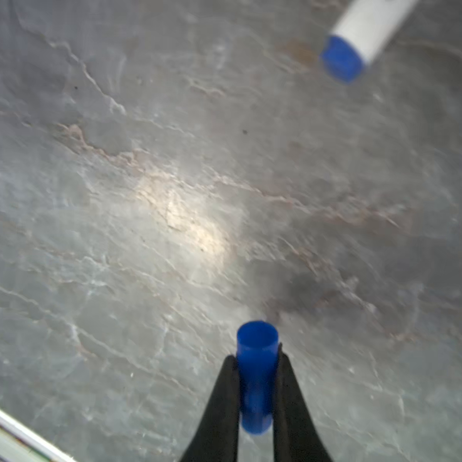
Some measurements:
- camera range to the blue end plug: 76 mm.
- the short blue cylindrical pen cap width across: 11 mm.
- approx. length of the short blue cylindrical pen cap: 38 mm.
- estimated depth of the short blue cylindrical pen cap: 78 mm.
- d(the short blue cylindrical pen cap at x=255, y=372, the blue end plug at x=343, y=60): 91 mm.
